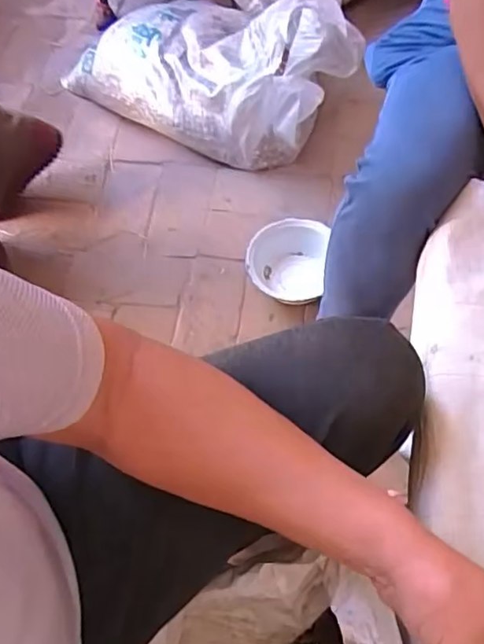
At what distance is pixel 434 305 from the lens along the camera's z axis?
55.3 cm

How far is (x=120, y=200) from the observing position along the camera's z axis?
121.7 cm

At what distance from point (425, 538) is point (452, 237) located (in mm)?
348

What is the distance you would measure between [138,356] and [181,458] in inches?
2.96

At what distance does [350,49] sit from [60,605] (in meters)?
1.112

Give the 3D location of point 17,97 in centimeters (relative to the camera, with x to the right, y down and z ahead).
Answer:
(-47.5, -47.5, 136.3)

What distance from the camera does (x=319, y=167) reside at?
3.913ft

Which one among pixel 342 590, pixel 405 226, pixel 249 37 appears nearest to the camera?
pixel 342 590

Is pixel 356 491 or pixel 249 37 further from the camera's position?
pixel 249 37

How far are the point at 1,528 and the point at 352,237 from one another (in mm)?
466

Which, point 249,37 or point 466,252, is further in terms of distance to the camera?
point 249,37

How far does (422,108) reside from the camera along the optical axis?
0.622 meters

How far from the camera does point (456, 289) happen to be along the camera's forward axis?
560mm

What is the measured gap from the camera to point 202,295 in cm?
108.0

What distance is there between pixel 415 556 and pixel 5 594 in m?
0.237

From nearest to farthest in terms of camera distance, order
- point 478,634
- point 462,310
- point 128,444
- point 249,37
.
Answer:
point 478,634, point 128,444, point 462,310, point 249,37

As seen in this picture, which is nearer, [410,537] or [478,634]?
[478,634]

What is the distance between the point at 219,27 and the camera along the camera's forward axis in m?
1.231

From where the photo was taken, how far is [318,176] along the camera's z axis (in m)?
1.195

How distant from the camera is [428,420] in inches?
19.33

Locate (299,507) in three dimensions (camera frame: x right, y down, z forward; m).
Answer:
(0.038, 0.121, 0.352)

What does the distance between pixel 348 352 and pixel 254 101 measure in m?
0.760

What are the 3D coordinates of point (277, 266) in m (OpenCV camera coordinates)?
(0.075, -0.099, 1.116)
